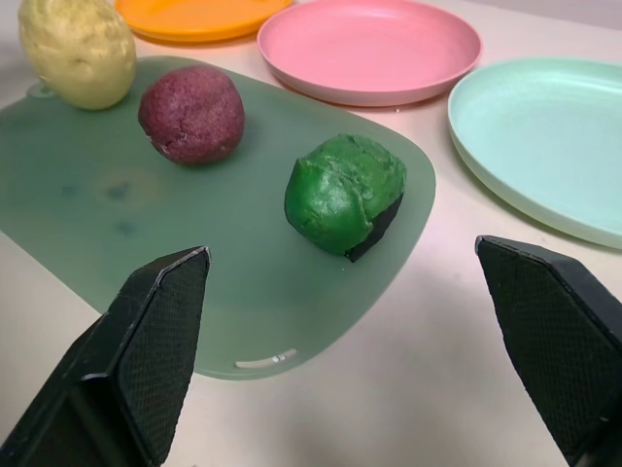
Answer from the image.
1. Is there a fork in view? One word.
No
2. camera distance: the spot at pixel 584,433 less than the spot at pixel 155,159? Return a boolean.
True
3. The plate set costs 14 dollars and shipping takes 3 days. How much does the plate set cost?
The plate set costs 14 dollars.
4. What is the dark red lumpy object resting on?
It is resting on the green mat.
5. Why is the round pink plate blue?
It's pink, not blue.
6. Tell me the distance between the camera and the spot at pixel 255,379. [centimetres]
16.0 cm.
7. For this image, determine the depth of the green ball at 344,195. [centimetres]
17.1 cm.
